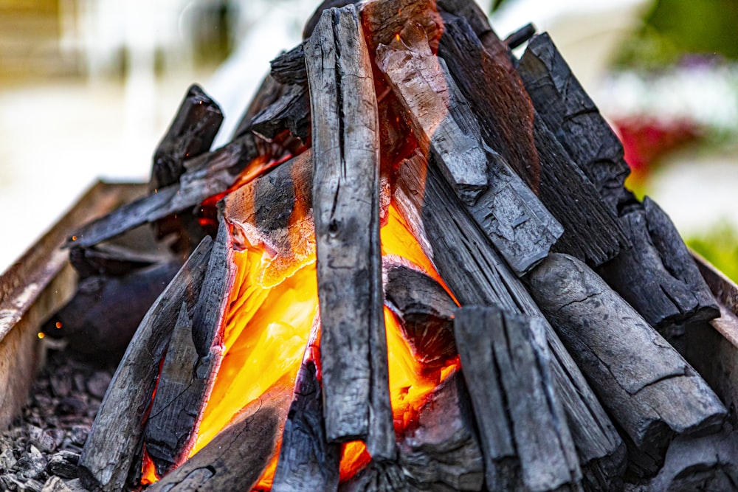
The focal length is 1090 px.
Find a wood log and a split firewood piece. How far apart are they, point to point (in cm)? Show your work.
Wood log: at (349, 234), depth ≈ 57.7 cm
Split firewood piece: at (466, 153), depth ≈ 63.4 cm
Gap in the image plane ≈ 8.2 cm
Depth gap = 63.4 - 57.7 = 5.7 cm
Total distance = √(gap in the image plane² + depth gap²) = √(8.2² + 5.7²) = 10.0 cm
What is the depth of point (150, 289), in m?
0.812
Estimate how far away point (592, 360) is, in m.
0.619
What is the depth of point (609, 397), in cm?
60.7
